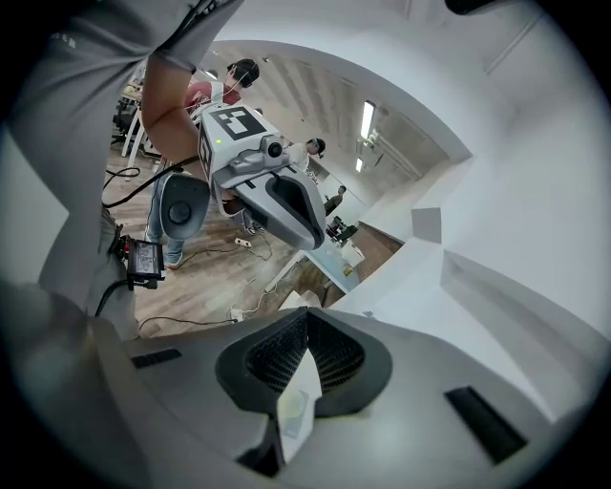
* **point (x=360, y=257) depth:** 6 ft
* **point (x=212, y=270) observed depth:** 4 ft
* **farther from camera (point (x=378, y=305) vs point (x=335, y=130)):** point (x=335, y=130)
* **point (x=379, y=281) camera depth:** 3 ft
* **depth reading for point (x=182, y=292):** 3 ft
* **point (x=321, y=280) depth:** 8 ft
